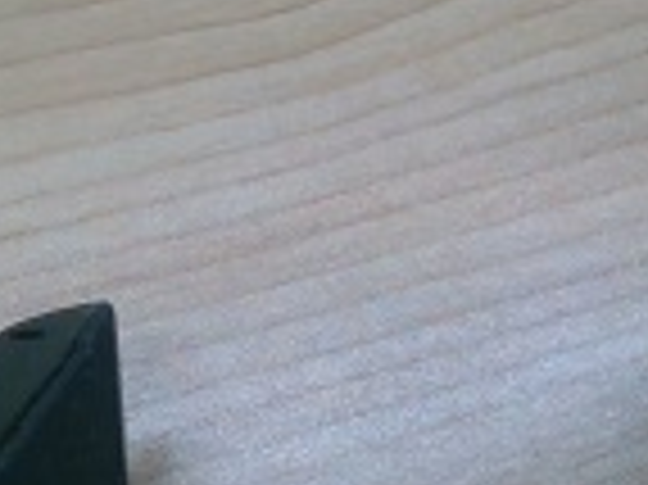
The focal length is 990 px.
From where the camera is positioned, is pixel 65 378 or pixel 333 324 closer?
pixel 65 378

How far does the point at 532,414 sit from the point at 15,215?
70 mm

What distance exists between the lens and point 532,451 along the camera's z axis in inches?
4.39

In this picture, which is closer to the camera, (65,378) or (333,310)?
(65,378)

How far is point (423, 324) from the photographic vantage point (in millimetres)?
120

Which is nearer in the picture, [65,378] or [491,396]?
[65,378]

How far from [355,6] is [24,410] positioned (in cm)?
9.2

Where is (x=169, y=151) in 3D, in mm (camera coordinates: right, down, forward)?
(-21, -12, 135)

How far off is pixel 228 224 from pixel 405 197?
0.077 feet

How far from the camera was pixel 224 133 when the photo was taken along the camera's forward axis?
136 millimetres

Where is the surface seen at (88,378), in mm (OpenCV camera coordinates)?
(-20, 12, 84)

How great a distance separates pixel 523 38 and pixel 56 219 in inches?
2.78

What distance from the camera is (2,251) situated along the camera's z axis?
12.7cm

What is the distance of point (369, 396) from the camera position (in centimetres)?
11.5

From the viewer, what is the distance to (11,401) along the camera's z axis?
7.4cm

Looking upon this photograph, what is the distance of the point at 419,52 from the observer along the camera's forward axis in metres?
0.143

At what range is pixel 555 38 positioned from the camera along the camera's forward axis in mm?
144

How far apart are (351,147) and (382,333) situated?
28mm

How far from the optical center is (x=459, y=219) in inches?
5.05

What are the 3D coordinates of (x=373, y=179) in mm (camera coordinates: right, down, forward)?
(7, -8, 132)
